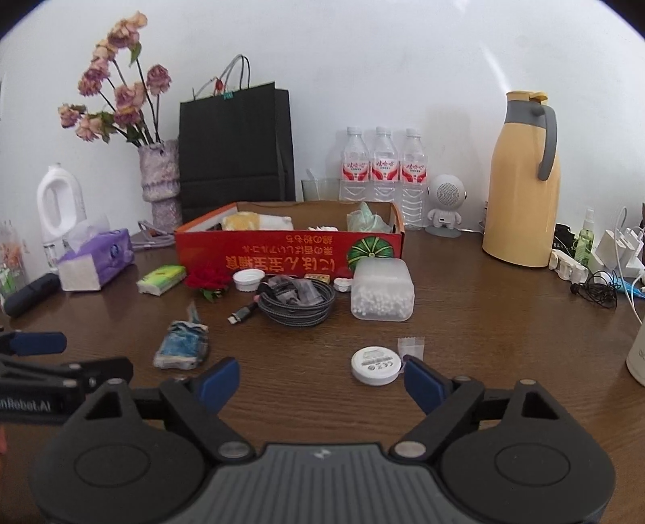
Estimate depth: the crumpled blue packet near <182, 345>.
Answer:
around 247 mm
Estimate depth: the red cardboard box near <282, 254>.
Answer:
around 386 mm
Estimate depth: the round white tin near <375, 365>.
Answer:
around 232 mm
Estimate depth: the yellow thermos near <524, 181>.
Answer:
around 385 mm
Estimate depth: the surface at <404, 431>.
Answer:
around 182 mm
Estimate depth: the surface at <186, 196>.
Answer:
around 620 mm
